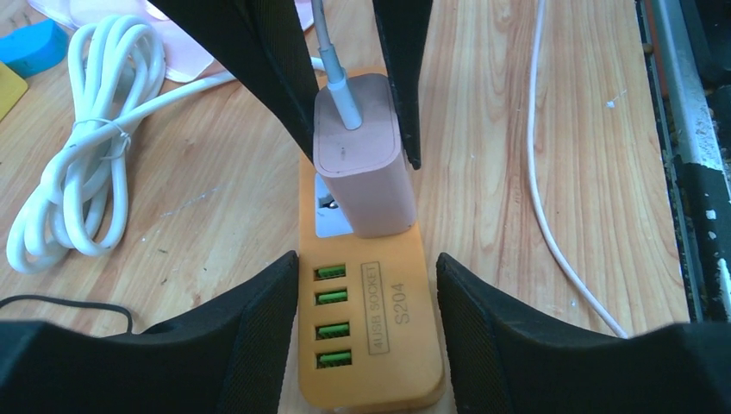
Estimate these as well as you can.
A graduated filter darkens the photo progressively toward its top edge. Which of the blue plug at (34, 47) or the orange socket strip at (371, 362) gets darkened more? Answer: the blue plug
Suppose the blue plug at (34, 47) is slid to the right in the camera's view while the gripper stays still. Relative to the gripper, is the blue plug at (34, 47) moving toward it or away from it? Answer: toward it
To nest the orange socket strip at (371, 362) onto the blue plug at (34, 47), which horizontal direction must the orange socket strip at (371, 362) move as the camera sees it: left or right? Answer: left
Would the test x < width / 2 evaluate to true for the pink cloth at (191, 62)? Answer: yes
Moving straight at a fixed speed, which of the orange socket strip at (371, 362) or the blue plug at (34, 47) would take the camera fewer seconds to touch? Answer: the orange socket strip
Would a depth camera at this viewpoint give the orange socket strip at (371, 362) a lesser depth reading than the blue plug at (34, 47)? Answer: yes
